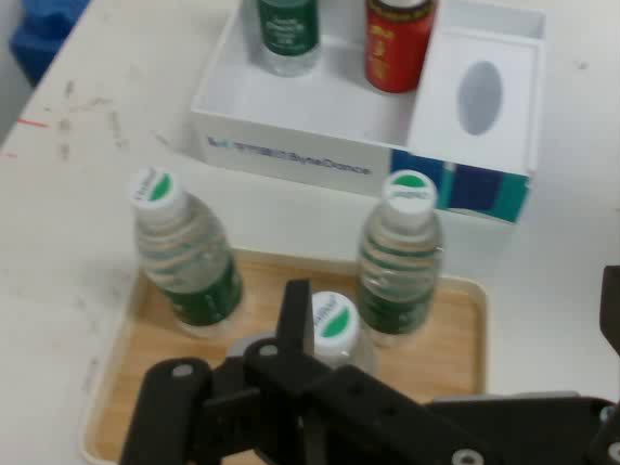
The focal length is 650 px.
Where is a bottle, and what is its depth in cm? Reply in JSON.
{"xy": [186, 259], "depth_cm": 42.4}
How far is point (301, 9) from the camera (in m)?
0.611
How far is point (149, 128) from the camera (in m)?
0.657
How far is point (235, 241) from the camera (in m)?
0.592
